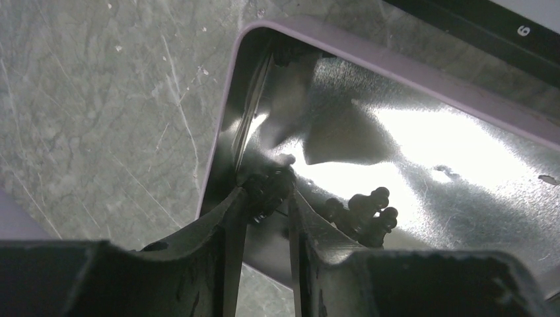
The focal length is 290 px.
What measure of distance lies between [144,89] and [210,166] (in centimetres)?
9.2

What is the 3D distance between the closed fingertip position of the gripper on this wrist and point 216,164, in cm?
3.3

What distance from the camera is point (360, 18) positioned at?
0.407ft

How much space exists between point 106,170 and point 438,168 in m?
0.239

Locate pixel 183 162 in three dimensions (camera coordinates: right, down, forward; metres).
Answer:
(-0.067, 0.001, 0.200)

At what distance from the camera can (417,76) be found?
0.093 metres

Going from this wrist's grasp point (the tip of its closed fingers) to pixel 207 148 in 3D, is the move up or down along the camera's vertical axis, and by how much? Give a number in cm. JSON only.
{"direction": "up", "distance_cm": 2.5}

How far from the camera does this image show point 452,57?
0.393 feet

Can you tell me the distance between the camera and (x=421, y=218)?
15.9 cm

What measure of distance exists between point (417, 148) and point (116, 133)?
0.200 meters

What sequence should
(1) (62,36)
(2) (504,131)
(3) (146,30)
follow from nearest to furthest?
(2) (504,131) < (3) (146,30) < (1) (62,36)

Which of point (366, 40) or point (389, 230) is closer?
point (366, 40)

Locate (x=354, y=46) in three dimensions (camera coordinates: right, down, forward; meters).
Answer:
(0.027, -0.041, 0.102)

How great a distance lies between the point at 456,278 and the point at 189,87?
16.7 centimetres

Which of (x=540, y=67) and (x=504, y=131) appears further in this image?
(x=504, y=131)

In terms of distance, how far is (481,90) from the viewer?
11.6 cm

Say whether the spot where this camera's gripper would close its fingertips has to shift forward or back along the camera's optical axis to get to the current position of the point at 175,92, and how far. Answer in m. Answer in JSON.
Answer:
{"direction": "forward", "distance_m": 0.025}

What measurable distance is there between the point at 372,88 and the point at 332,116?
0.078 ft

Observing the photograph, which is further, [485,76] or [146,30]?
[146,30]

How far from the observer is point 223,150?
0.136 m

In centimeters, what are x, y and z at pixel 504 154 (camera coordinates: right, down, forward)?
(10.3, -0.3, 12.9)

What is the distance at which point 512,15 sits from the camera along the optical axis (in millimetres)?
96

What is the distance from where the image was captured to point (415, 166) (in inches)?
5.73

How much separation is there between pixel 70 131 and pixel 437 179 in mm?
261

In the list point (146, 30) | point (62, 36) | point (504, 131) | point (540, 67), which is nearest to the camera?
point (540, 67)

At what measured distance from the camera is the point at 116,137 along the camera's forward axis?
21.0 cm

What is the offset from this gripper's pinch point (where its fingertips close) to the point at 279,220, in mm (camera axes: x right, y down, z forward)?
(6, 21, 36)
